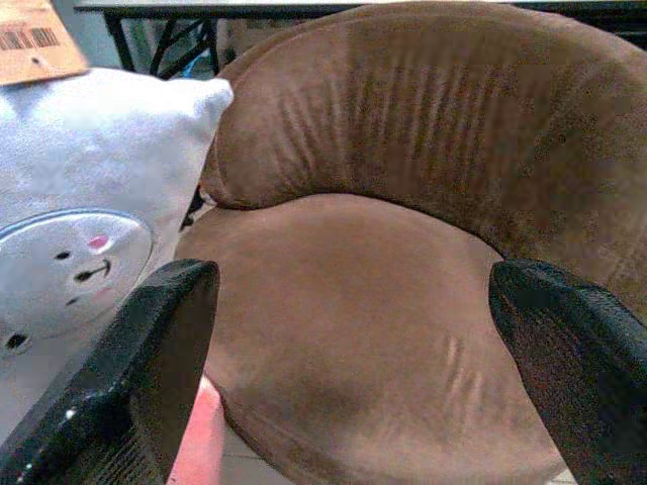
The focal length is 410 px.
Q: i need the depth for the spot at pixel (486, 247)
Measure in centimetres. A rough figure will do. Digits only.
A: 77
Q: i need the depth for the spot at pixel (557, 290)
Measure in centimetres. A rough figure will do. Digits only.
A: 8
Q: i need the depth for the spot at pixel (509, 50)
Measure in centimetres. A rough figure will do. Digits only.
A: 68
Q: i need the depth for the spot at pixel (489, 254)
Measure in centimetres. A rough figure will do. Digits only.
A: 75
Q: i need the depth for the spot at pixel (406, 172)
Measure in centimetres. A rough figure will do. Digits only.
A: 82
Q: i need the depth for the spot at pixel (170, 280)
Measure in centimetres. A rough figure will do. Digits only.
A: 8
